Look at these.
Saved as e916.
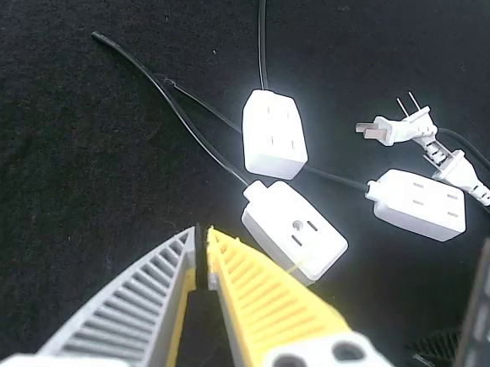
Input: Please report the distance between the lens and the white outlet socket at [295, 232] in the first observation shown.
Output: 18.3 centimeters.
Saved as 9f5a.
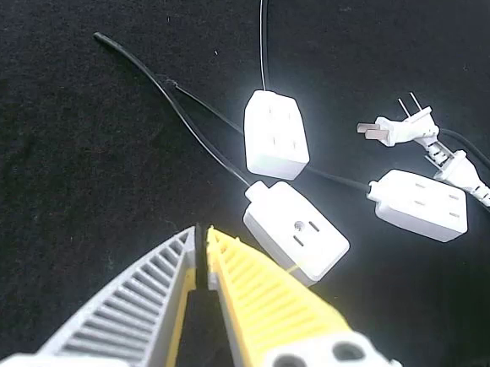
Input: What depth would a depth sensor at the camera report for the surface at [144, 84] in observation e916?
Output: 21.5 centimeters.
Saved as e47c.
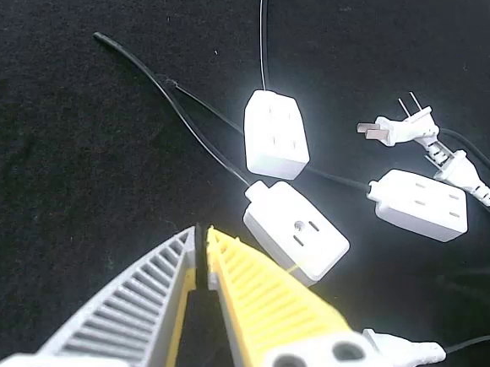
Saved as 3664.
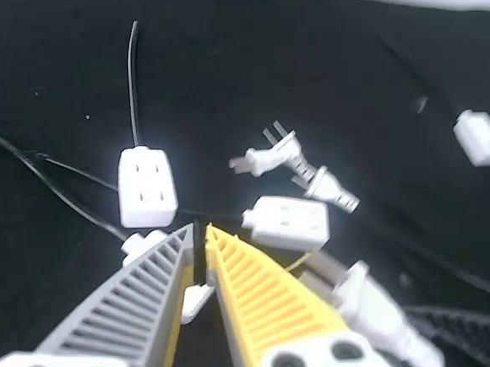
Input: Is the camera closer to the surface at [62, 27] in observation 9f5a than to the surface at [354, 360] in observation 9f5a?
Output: No.
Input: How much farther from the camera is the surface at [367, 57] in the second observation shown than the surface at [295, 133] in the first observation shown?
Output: 8.0 centimeters.
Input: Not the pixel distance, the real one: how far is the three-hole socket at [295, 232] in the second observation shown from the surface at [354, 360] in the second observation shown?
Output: 11.1 centimeters.
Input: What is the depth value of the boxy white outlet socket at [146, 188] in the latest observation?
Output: 22.5 centimeters.
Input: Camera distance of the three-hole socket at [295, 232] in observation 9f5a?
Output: 18.3 centimeters.
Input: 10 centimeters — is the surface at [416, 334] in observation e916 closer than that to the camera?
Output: No.
